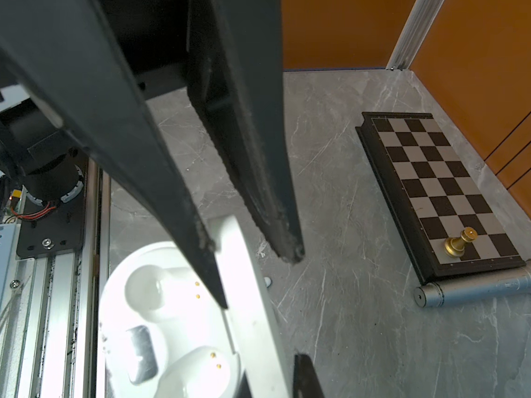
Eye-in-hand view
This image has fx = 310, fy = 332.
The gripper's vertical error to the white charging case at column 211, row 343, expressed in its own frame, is 0.006m up.
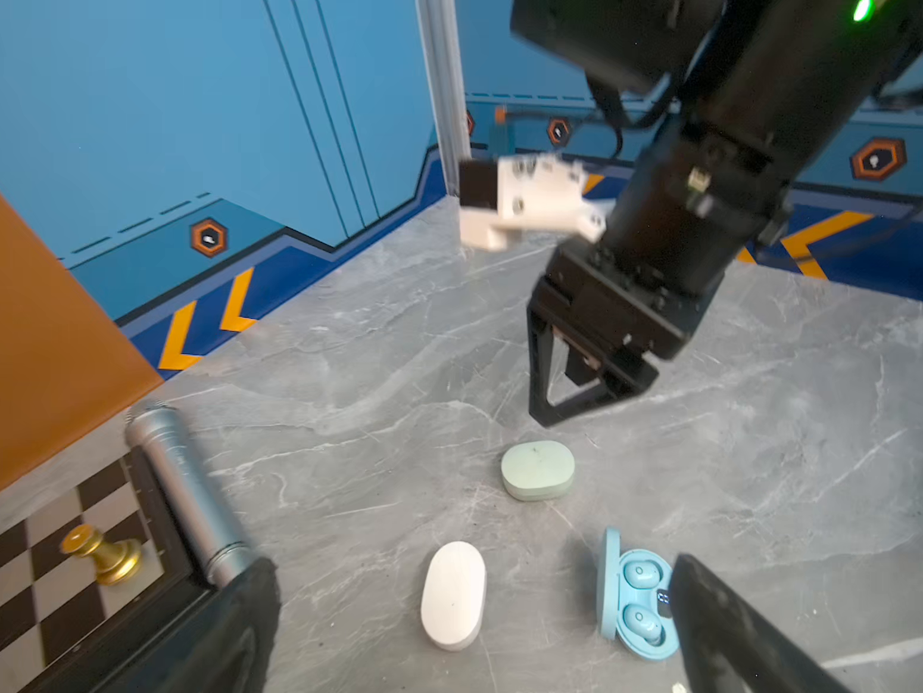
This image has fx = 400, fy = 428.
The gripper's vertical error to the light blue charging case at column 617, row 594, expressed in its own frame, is 0.160m down.
